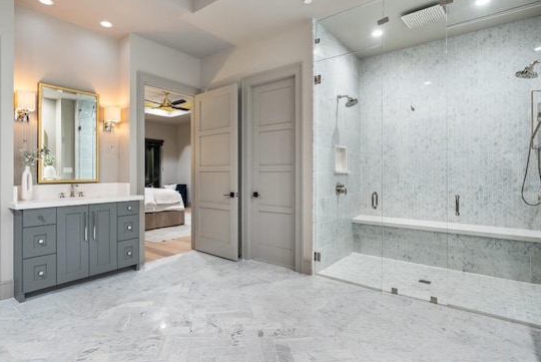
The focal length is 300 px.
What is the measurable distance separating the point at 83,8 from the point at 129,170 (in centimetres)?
186

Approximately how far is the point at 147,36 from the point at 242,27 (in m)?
1.29

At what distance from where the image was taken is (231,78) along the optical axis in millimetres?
4226

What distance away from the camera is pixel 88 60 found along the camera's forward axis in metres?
3.54

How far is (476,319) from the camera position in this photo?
2544mm

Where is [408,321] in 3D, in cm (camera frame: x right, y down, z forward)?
(109, 112, 248)

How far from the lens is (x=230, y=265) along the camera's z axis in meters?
3.86

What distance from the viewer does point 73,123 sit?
341cm

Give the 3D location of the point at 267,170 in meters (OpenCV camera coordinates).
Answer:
(-0.04, -0.14, 3.94)

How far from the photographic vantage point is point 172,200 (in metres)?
6.28

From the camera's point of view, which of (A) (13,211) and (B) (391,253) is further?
(B) (391,253)

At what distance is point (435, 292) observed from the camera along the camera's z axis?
2951 millimetres

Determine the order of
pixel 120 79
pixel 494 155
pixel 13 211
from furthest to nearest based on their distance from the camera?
pixel 120 79, pixel 494 155, pixel 13 211

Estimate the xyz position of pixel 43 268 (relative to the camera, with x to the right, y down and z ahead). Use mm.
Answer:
(-2168, 830, 2726)

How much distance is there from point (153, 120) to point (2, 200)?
735 centimetres

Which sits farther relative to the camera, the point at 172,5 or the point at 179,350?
the point at 172,5

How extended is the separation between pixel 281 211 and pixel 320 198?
55 centimetres

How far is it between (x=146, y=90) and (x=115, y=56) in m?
2.17

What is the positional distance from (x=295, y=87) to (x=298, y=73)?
164 millimetres

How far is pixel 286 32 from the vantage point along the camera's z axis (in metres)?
3.67

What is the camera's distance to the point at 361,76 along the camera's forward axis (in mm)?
3628

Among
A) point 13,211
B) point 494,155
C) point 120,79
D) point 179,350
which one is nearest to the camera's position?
point 179,350

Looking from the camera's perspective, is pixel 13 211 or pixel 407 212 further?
pixel 407 212
